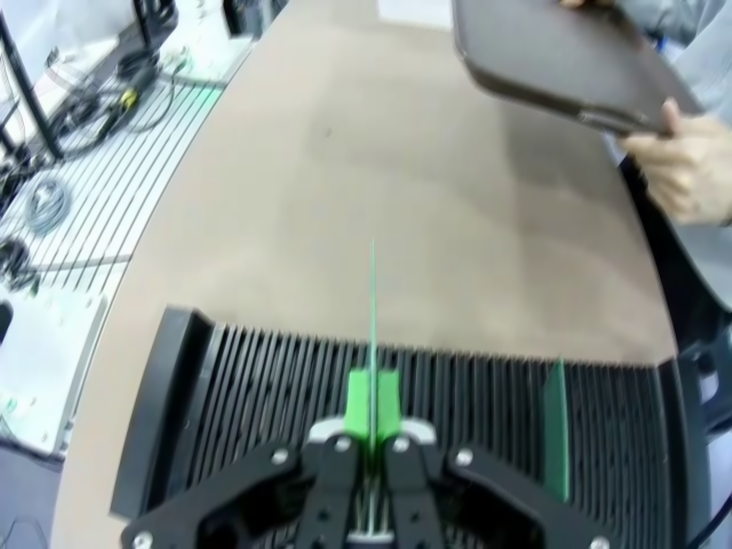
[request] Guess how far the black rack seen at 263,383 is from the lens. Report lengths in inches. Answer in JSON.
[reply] {"value_in": 12.2}
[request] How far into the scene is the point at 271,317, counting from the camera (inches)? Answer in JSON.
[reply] {"value_in": 14.4}
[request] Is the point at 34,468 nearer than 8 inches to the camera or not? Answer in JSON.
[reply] {"value": false}
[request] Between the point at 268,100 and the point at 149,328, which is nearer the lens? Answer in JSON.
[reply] {"value": "point at 149,328"}
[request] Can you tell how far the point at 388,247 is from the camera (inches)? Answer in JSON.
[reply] {"value_in": 16.1}
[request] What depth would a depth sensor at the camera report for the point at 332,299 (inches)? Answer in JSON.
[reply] {"value_in": 14.9}
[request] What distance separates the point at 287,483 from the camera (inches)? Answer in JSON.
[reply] {"value_in": 3.6}
